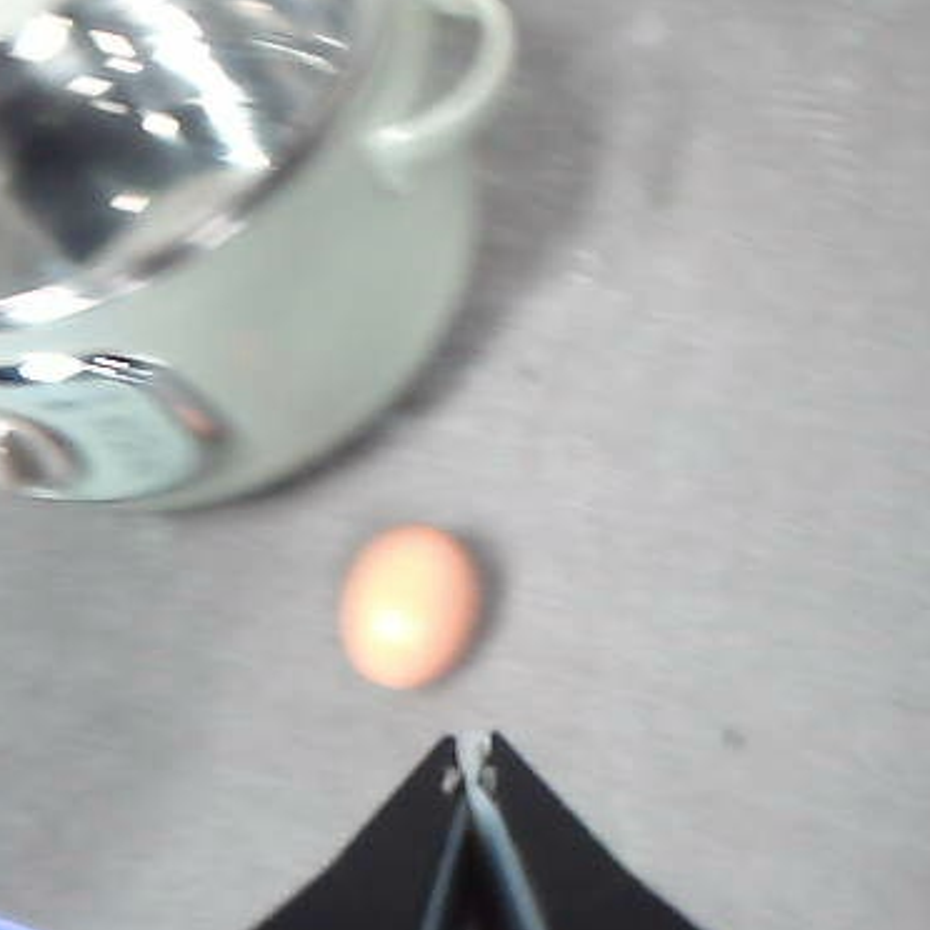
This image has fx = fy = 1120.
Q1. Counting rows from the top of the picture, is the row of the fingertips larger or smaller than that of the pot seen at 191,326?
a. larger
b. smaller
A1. a. larger

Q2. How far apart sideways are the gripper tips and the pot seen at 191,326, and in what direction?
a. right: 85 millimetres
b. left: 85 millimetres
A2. b. left: 85 millimetres

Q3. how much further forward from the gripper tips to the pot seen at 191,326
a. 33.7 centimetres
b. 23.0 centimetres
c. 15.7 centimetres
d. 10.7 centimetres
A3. b. 23.0 centimetres

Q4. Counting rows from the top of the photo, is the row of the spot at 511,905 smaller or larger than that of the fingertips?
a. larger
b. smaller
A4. a. larger

